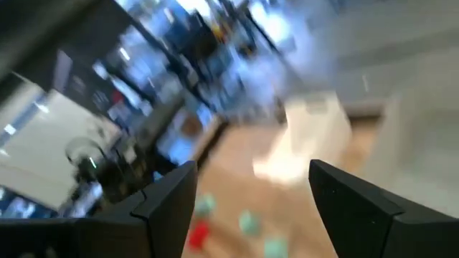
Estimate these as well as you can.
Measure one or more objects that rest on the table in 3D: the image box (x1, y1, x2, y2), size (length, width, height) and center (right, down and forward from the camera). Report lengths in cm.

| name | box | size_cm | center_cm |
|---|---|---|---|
| mint green block | [239, 211, 260, 236] | [6.3, 3.9, 3.2] | [4.3, 19.5, 50.7] |

